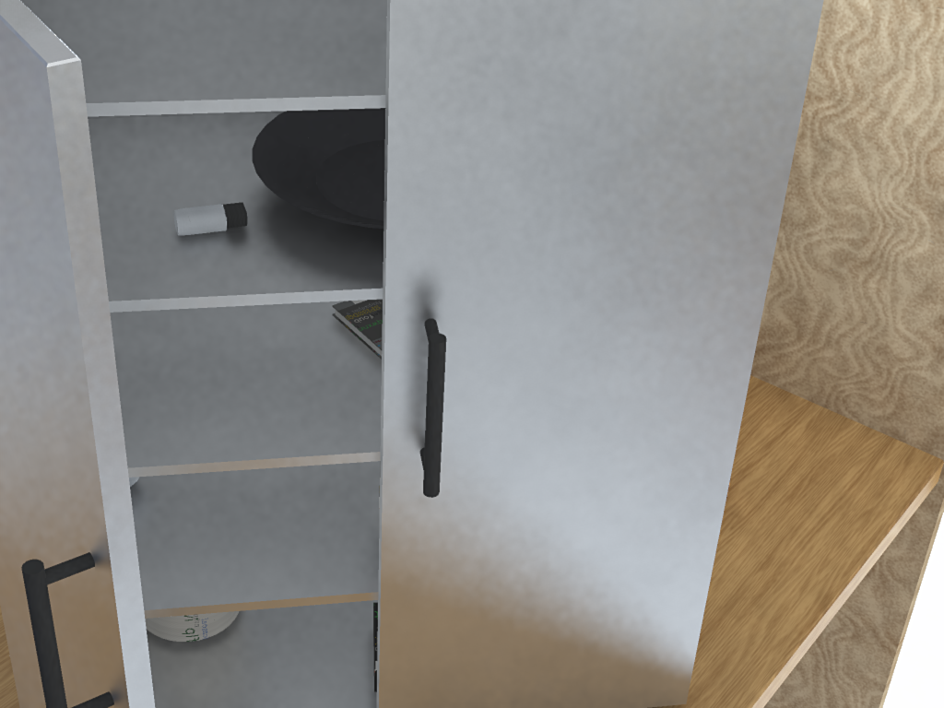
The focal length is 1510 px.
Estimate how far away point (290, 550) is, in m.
1.139
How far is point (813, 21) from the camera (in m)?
0.870
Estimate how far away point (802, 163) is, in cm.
143.2
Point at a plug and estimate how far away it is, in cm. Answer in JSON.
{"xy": [209, 218], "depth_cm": 98.4}
